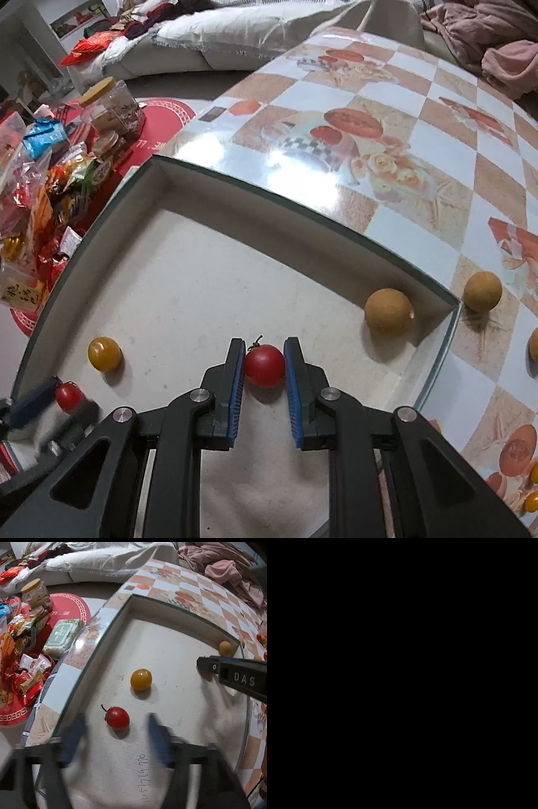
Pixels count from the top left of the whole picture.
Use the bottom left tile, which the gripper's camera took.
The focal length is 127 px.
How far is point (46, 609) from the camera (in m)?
0.471
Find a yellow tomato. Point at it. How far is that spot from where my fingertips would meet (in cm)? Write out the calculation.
Where the fingertips would meet: at (116, 715), depth ≈ 13.1 cm
Yellow tomato: at (141, 679), depth ≈ 12.7 cm
Forward = object depth − fingertip depth = 12.7 − 13.1 = -0.4 cm
Right of the fingertips ≈ 2.5 cm
Down from the fingertips ≈ -3.8 cm
Total distance = √(forward² + right² + down²) = √((-0.4)² + 2.5² + (-3.8)²) = 4.6 cm
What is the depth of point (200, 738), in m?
0.117
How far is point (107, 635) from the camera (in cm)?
14.0
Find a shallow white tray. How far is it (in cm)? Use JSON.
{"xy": [156, 610], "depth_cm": 17.4}
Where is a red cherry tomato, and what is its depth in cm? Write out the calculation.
Pixel: (117, 718)
Edges: (104, 717), (129, 720)
Size in the image = √((129 − 104)² + (720 − 717)²) = 25 px
Real size ≈ 2.4 cm
Distance from the camera = focal length × real size ÷ size in the image = 127 × 2.4 ÷ 25 = 12.2 cm
